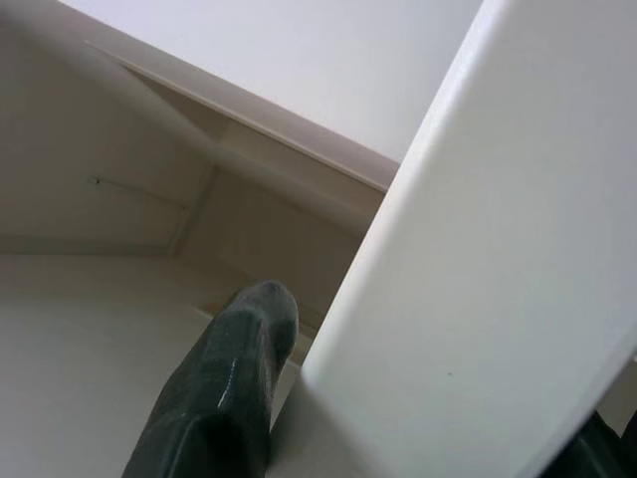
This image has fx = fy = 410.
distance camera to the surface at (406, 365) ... 6.2 cm
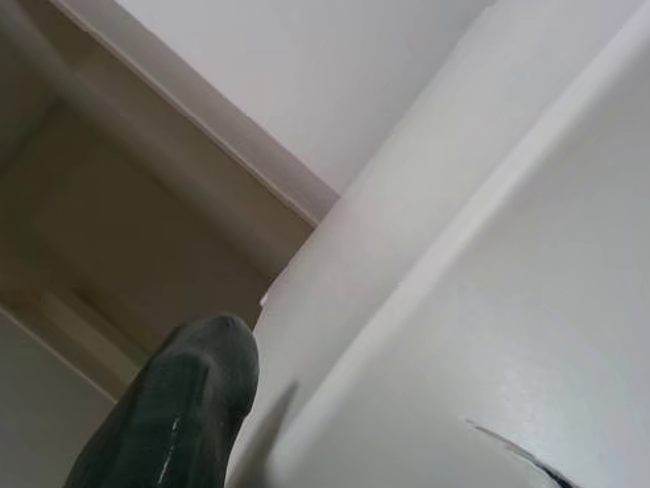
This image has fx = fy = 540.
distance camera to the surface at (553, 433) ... 6.1 cm
